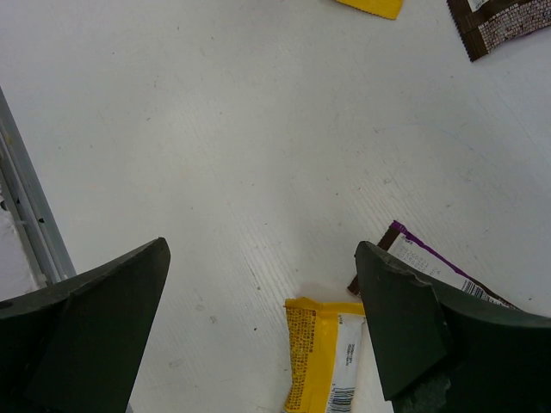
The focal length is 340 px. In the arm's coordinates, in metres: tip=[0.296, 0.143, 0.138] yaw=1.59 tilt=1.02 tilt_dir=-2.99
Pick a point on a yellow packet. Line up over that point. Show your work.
Yellow packet: at (324, 329)
Going straight down, the gripper lands at: (301, 250)
Offset right in the picture ≈ 0.020 m
Offset up in the picture ≈ -0.054 m
Picture right, in the arm's axes = (cos(yaw), sin(yaw)) = (cos(1.59), sin(1.59)) = (-0.019, 1.000)
Picture up, in the arm's axes = (-sin(yaw), cos(yaw)) = (-1.000, -0.019)
Move = offset right · picture right + offset up · picture up = 0.020 · (-0.019, 1.000) + (-0.054) · (-1.000, -0.019) = (0.054, 0.021) m
Goal = tip + move = (0.296, 0.143) + (0.054, 0.021) = (0.350, 0.164) m
Length of the move = √(0.054² + 0.021²) = 0.058 m
Lined up to begin with (within 0.02 m)? 0.058 ≥ 0.02, so no
